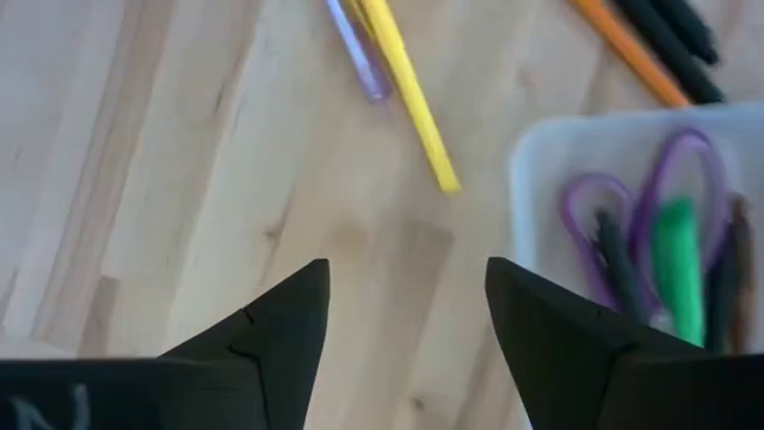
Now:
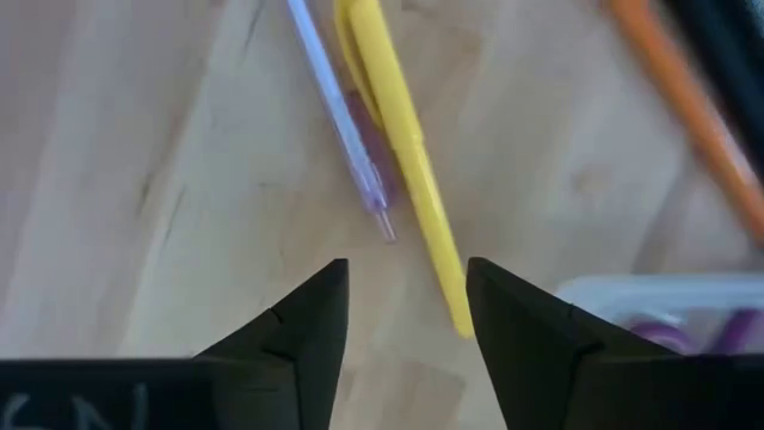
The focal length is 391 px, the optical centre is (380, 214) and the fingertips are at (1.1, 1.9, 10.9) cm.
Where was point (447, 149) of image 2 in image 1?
[423, 56]
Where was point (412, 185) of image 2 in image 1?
[399, 77]
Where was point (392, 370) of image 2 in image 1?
[395, 229]
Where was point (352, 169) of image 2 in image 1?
[358, 69]
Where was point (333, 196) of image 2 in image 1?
[345, 95]
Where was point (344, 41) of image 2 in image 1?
out of view
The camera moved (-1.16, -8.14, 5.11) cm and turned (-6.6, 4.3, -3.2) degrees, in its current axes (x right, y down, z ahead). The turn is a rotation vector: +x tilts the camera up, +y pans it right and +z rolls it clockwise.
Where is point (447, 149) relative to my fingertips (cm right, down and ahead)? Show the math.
Match in image 1: (423, 56)
Lens distortion: small
Without the rotation = (423, 56) rotated by (6.6, -4.3, 3.2) degrees = (405, 4)
Disparity in y = 4 − 149 = -145 px
Pixels from centre = 4 − 214 = -210 px
Depth = (focal length × move down − pixels from centre × move ahead) / disparity = (391 × (-8.14) − (-210) × 5.11) / (-145) = (-3182.74 − (-1073.1)) / (-145) = -2109.64 / (-145) = 14.5 cm
Right of the camera = (x − centre x) × depth / focal length = (447 − 380) × 14.5 / 391 = 2.5 cm
Down from the camera = (y − centre y) × depth / focal length = (149 − 214) × 14.5 / 391 = -2.4 cm
Offset = (right, down, depth) − fingertips = (2.5, -2.4, 14.5) − (1.1, 1.9, 10.9) = (1.4, -4.3, 3.6) cm
Between the fingers? no
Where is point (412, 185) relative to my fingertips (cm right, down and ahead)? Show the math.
Match in image 1: (399, 77)
Lens distortion: small
Without the rotation = (399, 77) rotated by (6.6, -4.3, 3.2) degrees = (379, 25)
Disparity in y = 25 − 185 = -160 px
Pixels from centre = 25 − 214 = -189 px
Depth = (focal length × move down − pixels from centre × move ahead) / disparity = (391 × (-8.14) − (-189) × 5.11) / (-160) = (-3182.74 − (-965.79)) / (-160) = -2216.95 / (-160) = 13.9 cm
Right of the camera = (x − centre x) × depth / focal length = (412 − 380) × 13.9 / 391 = 1.1 cm
Down from the camera = (y − centre y) × depth / focal length = (185 − 214) × 13.9 / 391 = -1.0 cm
Offset = (right, down, depth) − fingertips = (1.1, -1.0, 13.9) − (1.1, 1.9, 10.9) = (0.0, -2.9, 3.0) cm
Between the fingers? no
